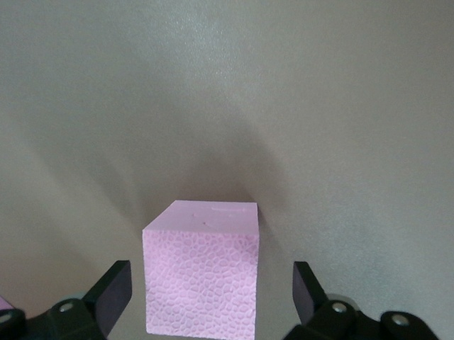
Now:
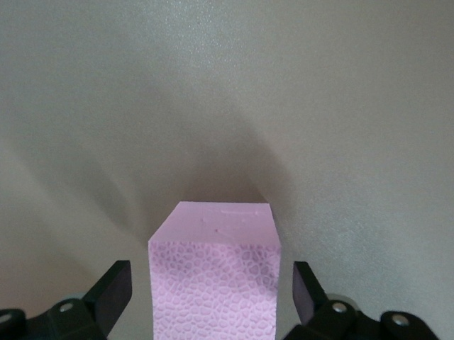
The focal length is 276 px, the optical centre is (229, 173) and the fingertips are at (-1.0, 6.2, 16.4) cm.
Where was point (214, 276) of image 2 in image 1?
[200, 263]
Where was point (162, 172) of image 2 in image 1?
[160, 172]
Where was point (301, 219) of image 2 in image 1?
[287, 218]
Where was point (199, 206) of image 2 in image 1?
[192, 204]
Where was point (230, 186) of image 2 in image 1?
[222, 186]
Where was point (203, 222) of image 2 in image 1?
[193, 216]
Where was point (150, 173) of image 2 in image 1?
[148, 174]
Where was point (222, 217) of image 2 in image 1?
[211, 213]
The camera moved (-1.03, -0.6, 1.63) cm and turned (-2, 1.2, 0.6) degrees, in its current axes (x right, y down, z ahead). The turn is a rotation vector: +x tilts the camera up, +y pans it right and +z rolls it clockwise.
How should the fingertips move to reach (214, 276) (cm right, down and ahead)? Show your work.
Match in image 1: (200, 263)
Lens distortion: small
With the camera's turn undone = (200, 263) rotated by (2, -1.2, -0.6) degrees = (195, 253)
Parallax in y = 253 - 276 = -23 px
Pixels from centre = 253 - 173 = 80 px
Depth = (focal length * move down - pixels from centre * move ahead) / parallax = (276 * (-0.6) - 80 * 1.63) / (-23) = (-165.6 - 130.4) / (-23) = -296 / (-23) = 12.9 cm
Right of the camera = (x - centre x) * depth / focal length = (214 - 229) * 12.9 / 276 = -0.7 cm
Down from the camera = (y - centre y) * depth / focal length = (276 - 173) * 12.9 / 276 = 4.8 cm
Offset = (right, down, depth) - fingertips = (-0.7, 4.8, 12.9) - (-1.0, 6.2, 16.4) = (0.3, -1.4, -3.5) cm
If I closed now, would that point be between the fingertips? maybe
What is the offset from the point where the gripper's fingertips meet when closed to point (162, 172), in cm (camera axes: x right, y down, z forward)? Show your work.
Match in image 1: (160, 172)
Lens distortion: small
With the camera's turn undone = (160, 172) rotated by (2, -1.2, -0.6) degrees = (154, 163)
Parallax in y = 163 - 172 = -9 px, too small to triangulate
Depth ≈ 18.2 cm
Right of the camera = (x - centre x) * depth / focal length = (162 - 229) * 18.2 / 276 = -4.4 cm
Down from the camera = (y - centre y) * depth / focal length = (172 - 173) * 18.2 / 276 = -0.1 cm
Offset = (right, down, depth) - fingertips = (-4.4, -0.1, 18.2) - (-1.0, 6.2, 16.4) = (-3.4, -6.3, 1.8) cm
If I closed now, would that point be between the fingertips? no
